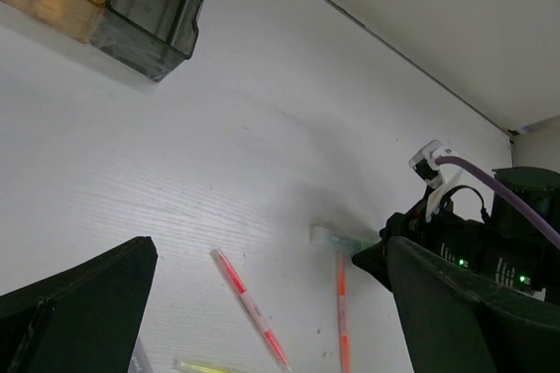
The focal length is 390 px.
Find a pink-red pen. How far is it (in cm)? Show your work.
Location: (219, 258)
Opposite edges: (215, 249), (290, 369)
Span in the image = √((290 − 215)² + (369 − 249)²) = 142 px
Real span ≈ 15.3 cm
Depth = focal length × real span / span in the image = 390 × 15.3 / 142 = 42.0 cm
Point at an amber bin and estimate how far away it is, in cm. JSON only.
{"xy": [69, 7], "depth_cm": 32.4}
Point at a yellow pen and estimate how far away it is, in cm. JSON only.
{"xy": [201, 369], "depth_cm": 36.1}
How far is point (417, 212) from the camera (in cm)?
41.9
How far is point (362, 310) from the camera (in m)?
0.501
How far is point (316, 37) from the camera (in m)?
0.571
